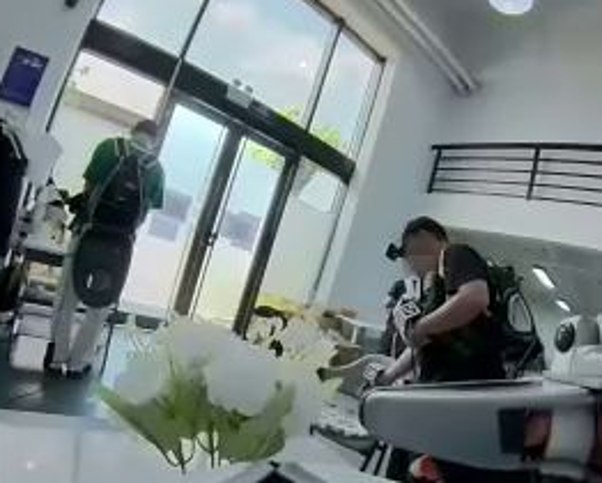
Camera-to-spot at (568, 431) range?
Approx. 10 cm.

Distance from the spot at (332, 123) to the spot at (433, 127)?
Approx. 169 cm.

How far back from the spot at (226, 141) is the spot at (332, 123) along the optical axis?
Approx. 75 cm.

